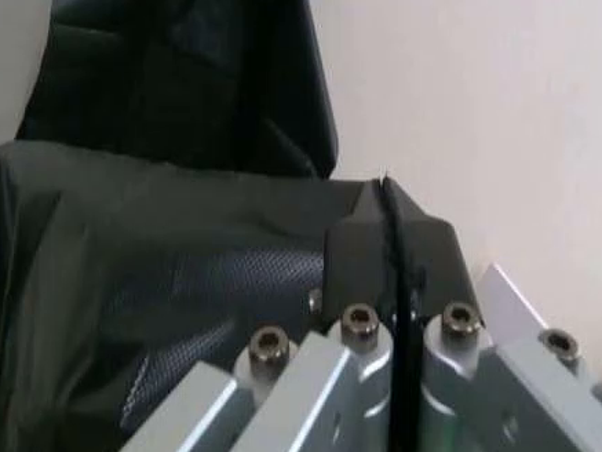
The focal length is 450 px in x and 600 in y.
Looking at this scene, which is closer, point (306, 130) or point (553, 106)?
point (306, 130)

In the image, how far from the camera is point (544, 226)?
830 millimetres

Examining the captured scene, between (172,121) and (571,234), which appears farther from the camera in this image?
(571,234)

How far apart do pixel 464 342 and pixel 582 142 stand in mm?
836

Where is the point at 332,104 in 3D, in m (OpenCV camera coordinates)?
(0.040, -0.108, 0.526)

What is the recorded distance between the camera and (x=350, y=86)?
525mm

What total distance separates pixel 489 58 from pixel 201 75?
399 millimetres

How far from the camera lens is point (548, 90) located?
668 millimetres

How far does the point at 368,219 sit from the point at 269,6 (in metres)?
0.324

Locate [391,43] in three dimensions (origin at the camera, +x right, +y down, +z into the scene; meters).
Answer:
(0.110, -0.163, 0.521)

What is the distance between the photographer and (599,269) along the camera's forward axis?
101.5 centimetres

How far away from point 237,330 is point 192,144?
0.322 metres

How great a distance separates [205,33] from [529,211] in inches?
25.39

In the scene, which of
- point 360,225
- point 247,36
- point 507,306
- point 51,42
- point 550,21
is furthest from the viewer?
point 507,306

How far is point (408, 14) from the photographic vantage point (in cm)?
51.2

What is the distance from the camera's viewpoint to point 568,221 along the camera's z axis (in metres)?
0.857

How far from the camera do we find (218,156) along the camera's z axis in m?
0.454

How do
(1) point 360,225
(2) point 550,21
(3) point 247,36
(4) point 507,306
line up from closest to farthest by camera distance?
(1) point 360,225, (3) point 247,36, (2) point 550,21, (4) point 507,306

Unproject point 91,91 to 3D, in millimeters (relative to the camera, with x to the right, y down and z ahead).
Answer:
(-161, -79, 361)

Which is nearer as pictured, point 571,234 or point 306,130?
point 306,130

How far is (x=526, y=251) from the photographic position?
84.0 cm

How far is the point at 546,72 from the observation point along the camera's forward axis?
64.6cm

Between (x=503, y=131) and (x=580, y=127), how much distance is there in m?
0.196
